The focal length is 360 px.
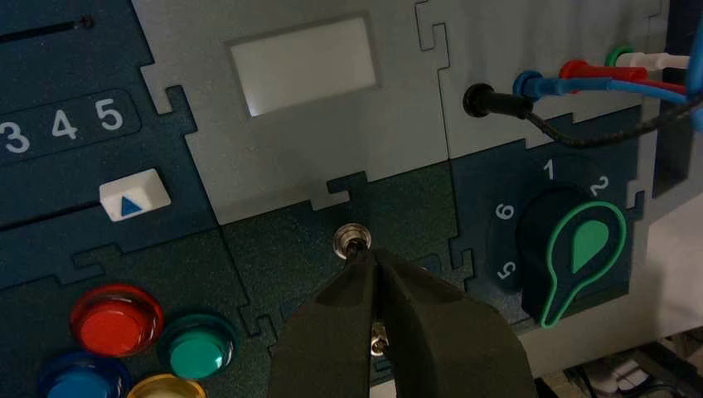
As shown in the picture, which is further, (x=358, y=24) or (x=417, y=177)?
(x=417, y=177)

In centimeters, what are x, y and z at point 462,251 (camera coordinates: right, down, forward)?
(5.3, 2.4, 17.0)

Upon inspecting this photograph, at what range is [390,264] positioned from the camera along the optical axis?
12.0 cm

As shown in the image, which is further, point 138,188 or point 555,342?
point 555,342

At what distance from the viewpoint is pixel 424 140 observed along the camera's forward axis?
0.15 m

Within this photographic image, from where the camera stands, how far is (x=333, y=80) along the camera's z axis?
134 millimetres

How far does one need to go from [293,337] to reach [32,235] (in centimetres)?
11.6

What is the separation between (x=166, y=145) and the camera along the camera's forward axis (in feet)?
0.42

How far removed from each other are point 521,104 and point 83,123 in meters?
0.15

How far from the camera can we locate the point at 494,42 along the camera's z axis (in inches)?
5.60

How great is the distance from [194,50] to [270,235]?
73 millimetres

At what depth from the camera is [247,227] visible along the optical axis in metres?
0.14

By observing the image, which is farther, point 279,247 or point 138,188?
point 279,247

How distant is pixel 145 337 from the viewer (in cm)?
14.2

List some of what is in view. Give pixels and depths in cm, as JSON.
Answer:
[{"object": "top switch", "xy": [350, 240], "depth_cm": 15.4}, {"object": "green-tipped knob", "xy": [576, 253], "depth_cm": 15.8}, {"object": "pale label plate", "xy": [303, 65], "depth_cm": 13.1}]

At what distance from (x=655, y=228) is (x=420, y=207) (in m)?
0.29

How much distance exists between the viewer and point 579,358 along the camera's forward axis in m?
0.35

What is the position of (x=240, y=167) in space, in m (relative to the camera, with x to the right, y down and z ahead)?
(-0.042, -0.013, 0.137)
